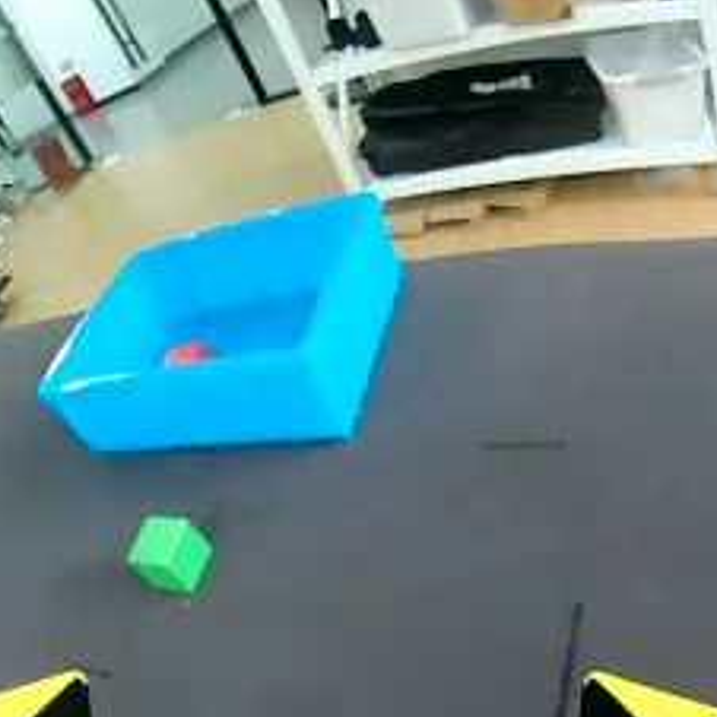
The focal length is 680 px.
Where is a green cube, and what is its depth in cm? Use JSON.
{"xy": [169, 553], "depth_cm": 35.1}
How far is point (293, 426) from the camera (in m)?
0.395
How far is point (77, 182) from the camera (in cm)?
392.3
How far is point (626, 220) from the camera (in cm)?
160.7
